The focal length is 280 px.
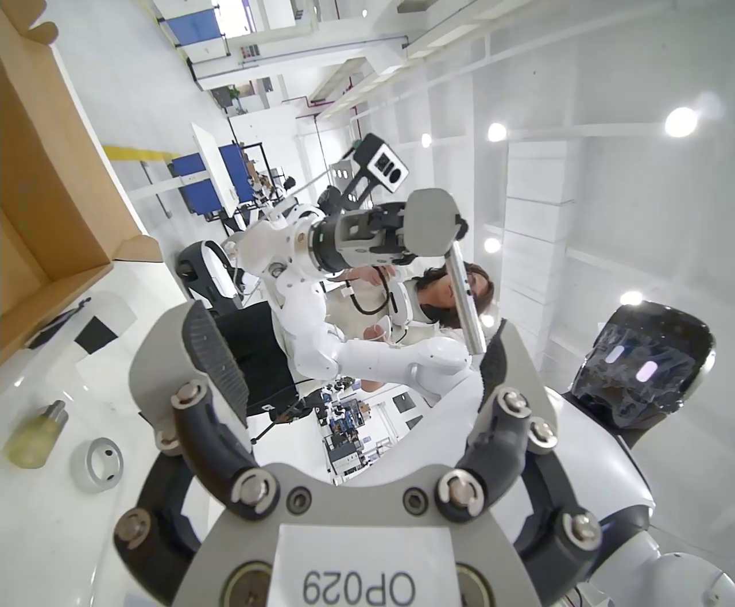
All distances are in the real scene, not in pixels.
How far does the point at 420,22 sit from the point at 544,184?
336.7 cm

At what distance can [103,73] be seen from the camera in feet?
5.778

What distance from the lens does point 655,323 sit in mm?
410

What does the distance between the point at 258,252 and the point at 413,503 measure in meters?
0.330

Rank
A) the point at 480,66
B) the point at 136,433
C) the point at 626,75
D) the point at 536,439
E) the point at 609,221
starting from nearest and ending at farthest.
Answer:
the point at 536,439
the point at 136,433
the point at 626,75
the point at 609,221
the point at 480,66

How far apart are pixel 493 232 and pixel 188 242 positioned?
428.2cm

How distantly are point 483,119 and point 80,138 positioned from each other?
4833mm

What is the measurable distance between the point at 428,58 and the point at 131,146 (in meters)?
4.684

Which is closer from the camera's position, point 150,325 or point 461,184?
point 150,325

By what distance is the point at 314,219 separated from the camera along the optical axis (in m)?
0.311

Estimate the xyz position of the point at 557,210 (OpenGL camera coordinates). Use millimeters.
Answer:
(2474, 1216, -3299)

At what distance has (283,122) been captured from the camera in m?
5.513

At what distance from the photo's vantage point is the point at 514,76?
10.586 feet

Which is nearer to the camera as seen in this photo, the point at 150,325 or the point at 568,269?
the point at 150,325

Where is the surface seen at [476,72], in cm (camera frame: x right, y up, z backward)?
(166.7, 331.2, -366.2)

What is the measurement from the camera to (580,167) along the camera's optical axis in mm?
3048

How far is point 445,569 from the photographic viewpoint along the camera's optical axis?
4.7 centimetres

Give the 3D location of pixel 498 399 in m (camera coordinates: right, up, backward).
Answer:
(0.041, -0.026, -0.079)

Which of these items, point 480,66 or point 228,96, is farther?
point 228,96

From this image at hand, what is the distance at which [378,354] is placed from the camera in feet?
1.998

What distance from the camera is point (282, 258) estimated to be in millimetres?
333

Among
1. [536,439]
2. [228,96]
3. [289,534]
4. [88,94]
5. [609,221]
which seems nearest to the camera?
[289,534]

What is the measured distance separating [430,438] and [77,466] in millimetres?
416
